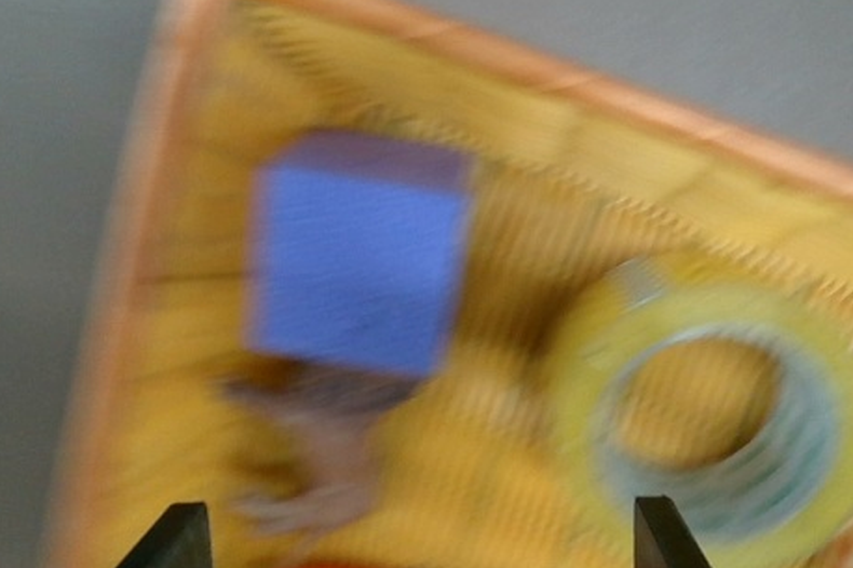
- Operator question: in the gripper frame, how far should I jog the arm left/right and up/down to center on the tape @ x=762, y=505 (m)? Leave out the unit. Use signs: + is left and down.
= [-0.115, 0.043]
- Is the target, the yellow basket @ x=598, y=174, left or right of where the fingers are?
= right
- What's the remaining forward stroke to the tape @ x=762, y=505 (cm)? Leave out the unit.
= 8.6
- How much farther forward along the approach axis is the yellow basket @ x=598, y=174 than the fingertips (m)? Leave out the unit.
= 0.099
